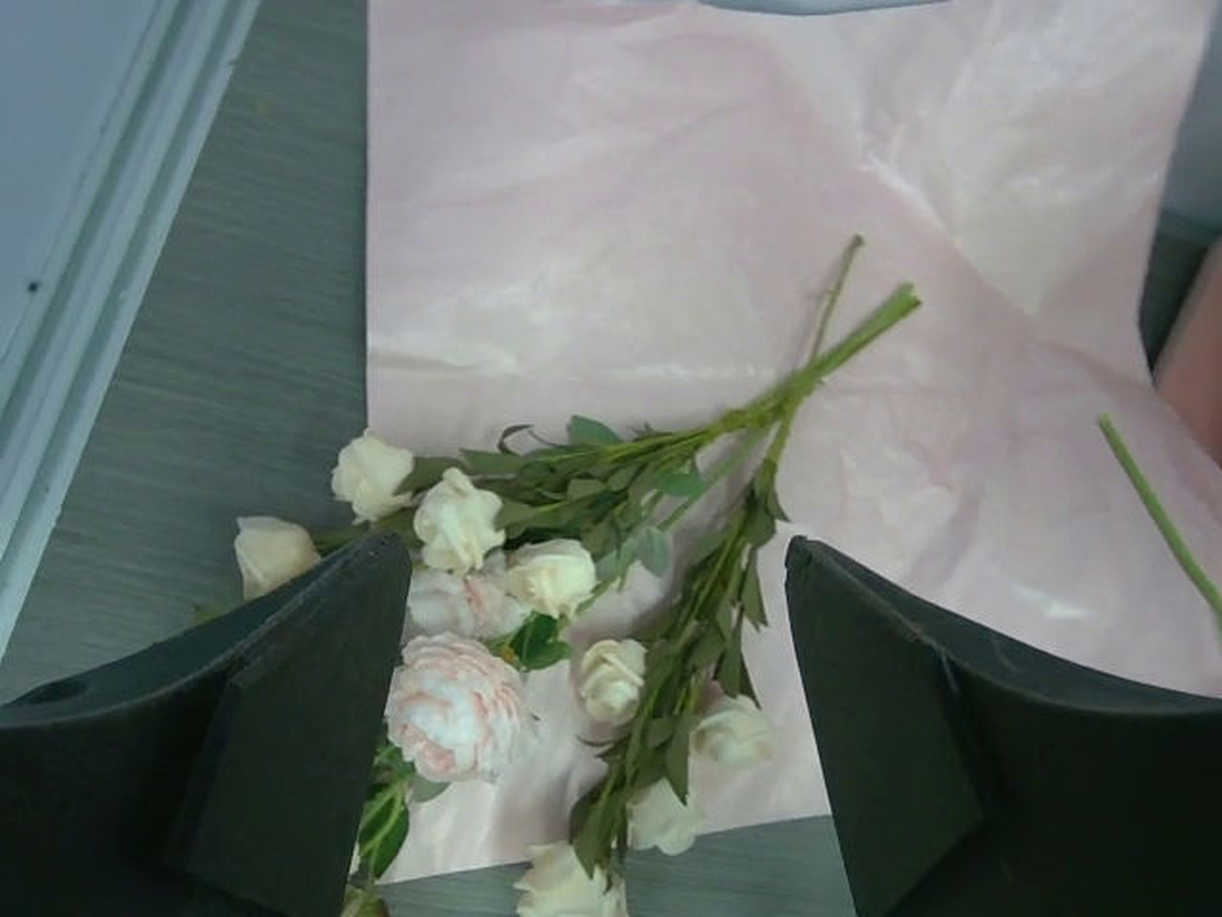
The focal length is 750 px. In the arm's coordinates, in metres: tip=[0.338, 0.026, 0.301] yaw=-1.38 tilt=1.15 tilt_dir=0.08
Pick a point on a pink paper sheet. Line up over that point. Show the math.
Pink paper sheet: at (621, 191)
Going straight down, the gripper lands at: (483, 615)
Error right in the image ~ 0.080 m
Error up in the image ~ 0.270 m
Image right, in the arm's axes = (cos(yaw), sin(yaw)) = (cos(-1.38), sin(-1.38)) = (0.190, -0.982)
Image up, in the arm's axes = (-sin(yaw), cos(yaw)) = (0.982, 0.190)
Move = error right * image right + error up * image up = 0.080 * (0.190, -0.982) + 0.270 * (0.982, 0.190) = (0.280, -0.027) m
Target = tip + move = (0.338, 0.026) + (0.280, -0.027) = (0.618, -0.001) m
Distance to move = sqrt(0.280**2 + (-0.027)**2) = 0.281 m
Lined up already (within 0.02 m)? 0.281 >= 0.02, so no
